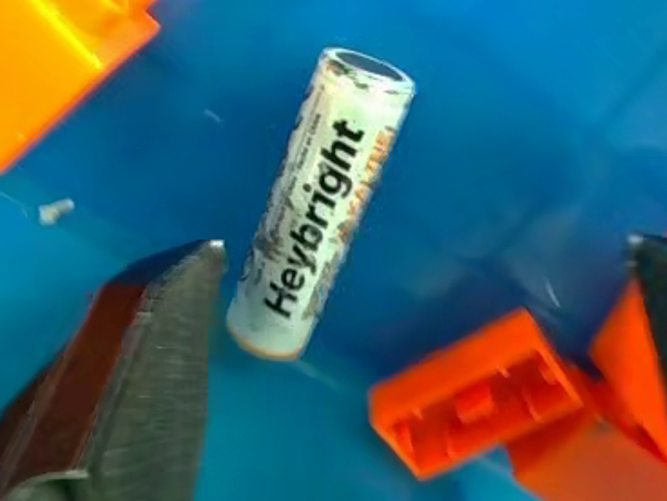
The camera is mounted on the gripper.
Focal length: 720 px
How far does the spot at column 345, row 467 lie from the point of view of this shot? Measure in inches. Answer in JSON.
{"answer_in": 4.6}
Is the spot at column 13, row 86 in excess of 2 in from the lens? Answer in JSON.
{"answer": true}
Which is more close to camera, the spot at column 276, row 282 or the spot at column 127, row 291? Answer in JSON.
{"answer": "spot at column 127, row 291"}
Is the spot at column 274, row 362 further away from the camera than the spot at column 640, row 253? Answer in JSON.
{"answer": true}
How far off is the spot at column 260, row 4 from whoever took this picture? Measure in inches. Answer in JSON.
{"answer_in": 4.1}
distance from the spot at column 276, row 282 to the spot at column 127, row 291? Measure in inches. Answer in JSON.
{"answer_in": 1.4}
